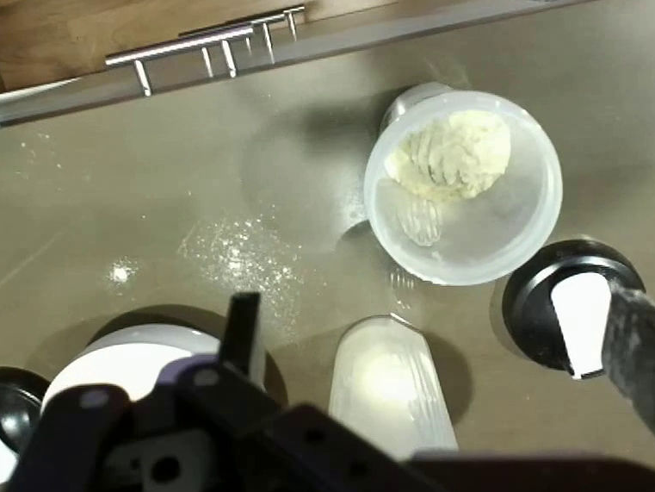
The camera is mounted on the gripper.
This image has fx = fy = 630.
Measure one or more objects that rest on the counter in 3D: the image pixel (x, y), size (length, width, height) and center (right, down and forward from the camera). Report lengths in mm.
- clear plastic container: [482, 239]; [98, 90, 130]; [67, -46, 360] mm

